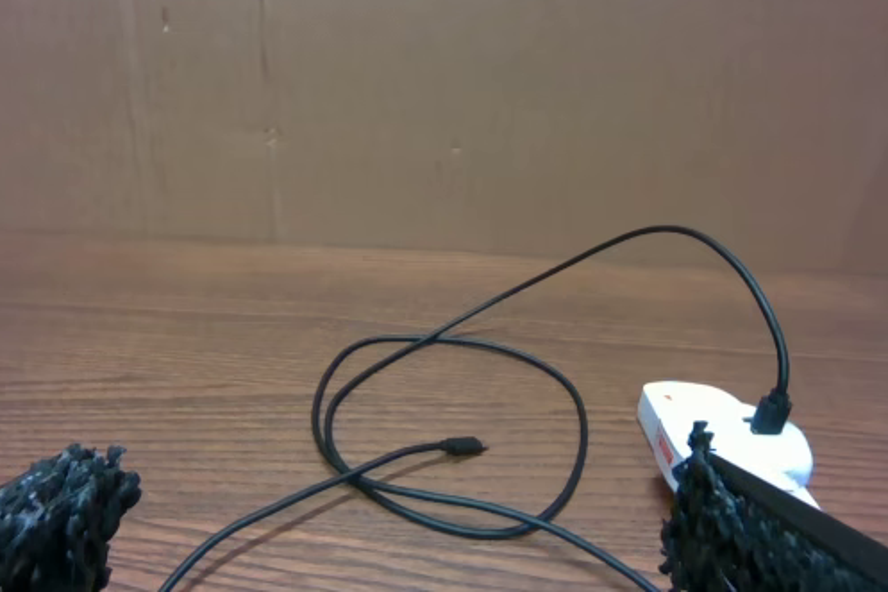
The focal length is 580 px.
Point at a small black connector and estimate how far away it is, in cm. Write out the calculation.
Location: (772, 410)
Edge pixels: (763, 434), (781, 391)
Span in pixels = √((781 - 763)² + (434 - 391)²) = 47 px
Actual span ≈ 2.4 cm
Distance = focal length · actual span / span in pixels = 580 · 2.4 / 47 = 29.6 cm
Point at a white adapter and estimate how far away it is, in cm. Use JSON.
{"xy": [678, 403], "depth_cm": 35.5}
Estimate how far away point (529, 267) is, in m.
0.608
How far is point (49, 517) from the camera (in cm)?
7.6
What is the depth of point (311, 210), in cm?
63.5
